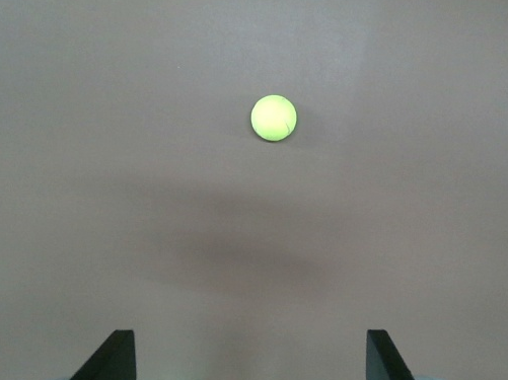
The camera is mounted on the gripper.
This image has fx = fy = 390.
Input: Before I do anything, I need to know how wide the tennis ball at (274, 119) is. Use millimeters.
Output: 67 mm
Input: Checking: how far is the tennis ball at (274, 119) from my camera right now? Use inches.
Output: 21.9 in
